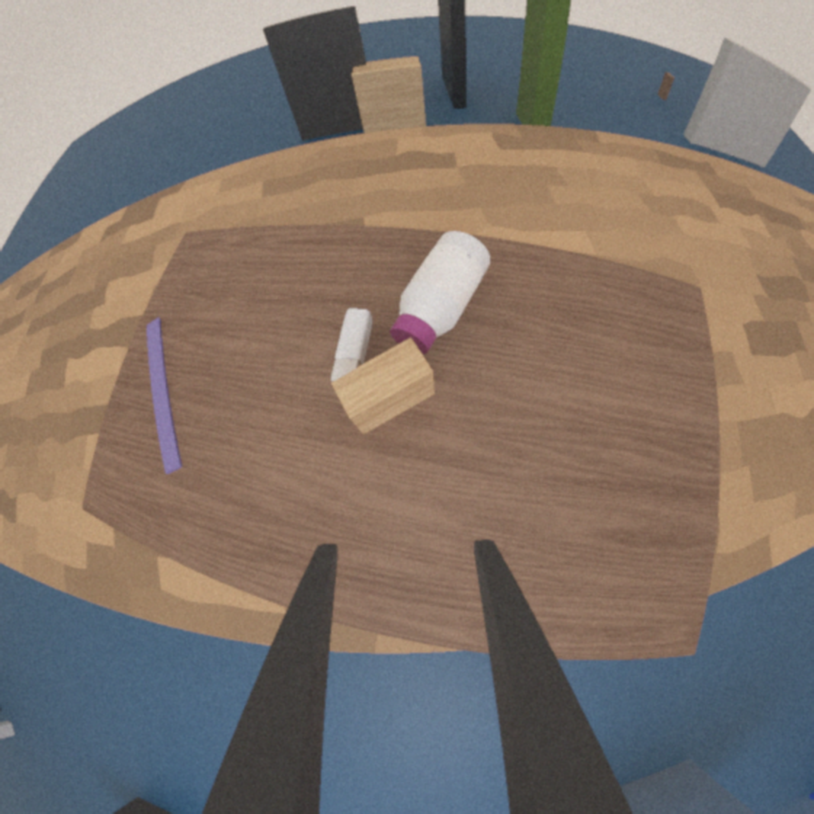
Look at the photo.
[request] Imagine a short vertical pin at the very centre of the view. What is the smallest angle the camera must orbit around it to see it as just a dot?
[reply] 18 degrees.
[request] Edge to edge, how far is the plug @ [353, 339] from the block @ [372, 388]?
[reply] 5 mm.
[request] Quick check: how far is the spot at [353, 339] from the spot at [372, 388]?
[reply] 56 mm.
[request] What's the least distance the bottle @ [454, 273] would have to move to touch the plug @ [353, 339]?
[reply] 20 mm.
